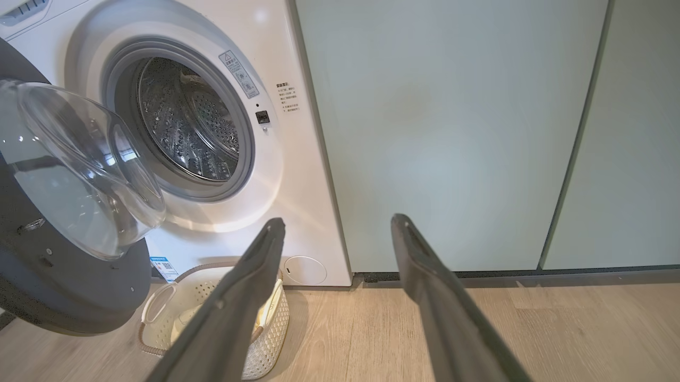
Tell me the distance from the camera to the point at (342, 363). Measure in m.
around 0.55 meters
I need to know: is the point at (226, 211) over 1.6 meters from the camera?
no
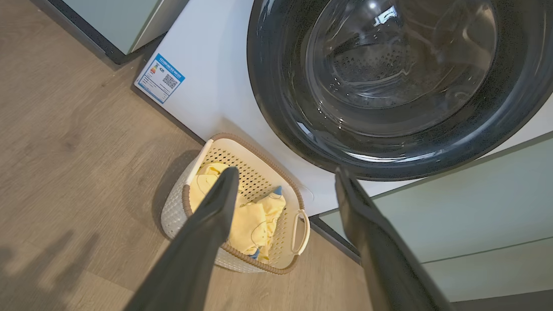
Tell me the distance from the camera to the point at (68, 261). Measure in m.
around 0.40 meters
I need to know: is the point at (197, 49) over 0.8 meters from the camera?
no
